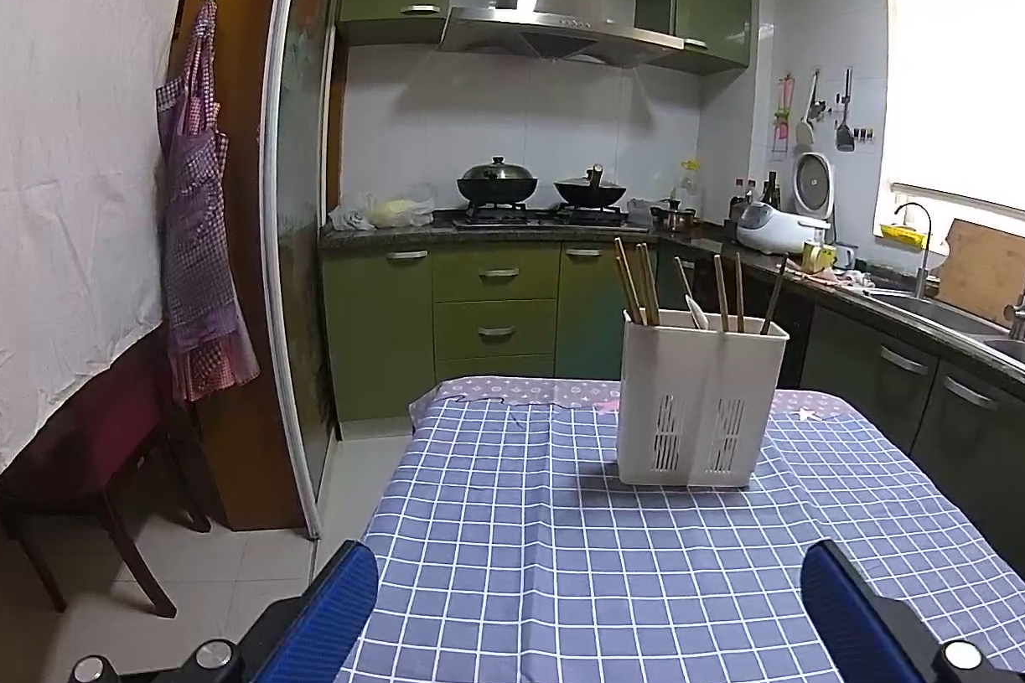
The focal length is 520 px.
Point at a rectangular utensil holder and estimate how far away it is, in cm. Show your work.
Location: (697, 394)
Opposite edges: (620, 395), (771, 403)
Span in the image = √((771 − 620)² + (403 − 395)²) = 151 px
True span ≈ 14.1 cm
Distance from the camera = focal length × true span / span in the image = 520 × 14.1 / 151 = 48.6 cm
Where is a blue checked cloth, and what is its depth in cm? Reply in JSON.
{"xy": [590, 674], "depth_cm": 29.0}
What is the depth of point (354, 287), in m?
1.667
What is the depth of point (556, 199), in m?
2.291
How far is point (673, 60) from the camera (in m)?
2.011
